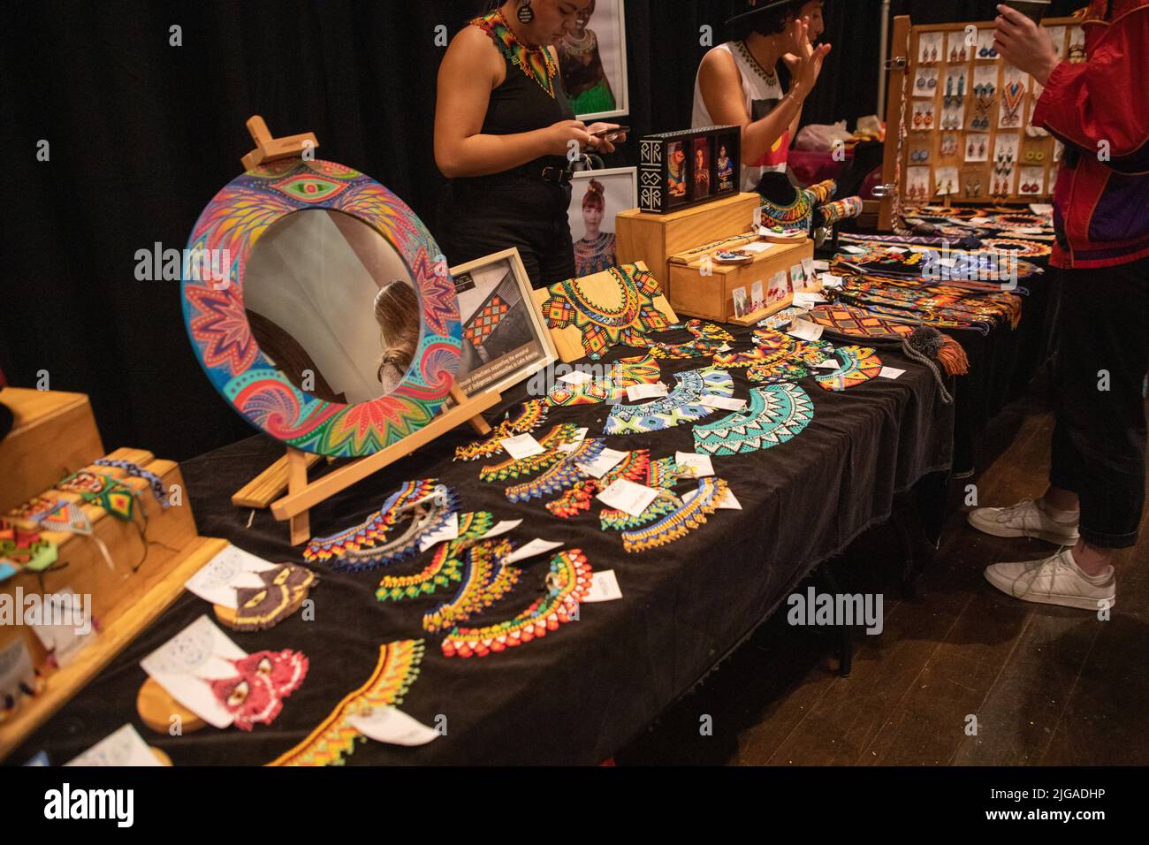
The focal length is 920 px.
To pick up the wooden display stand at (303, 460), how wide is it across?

40.0 centimetres.

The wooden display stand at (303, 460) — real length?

56.6 centimetres.

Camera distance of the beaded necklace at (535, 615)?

110.3 centimetres.

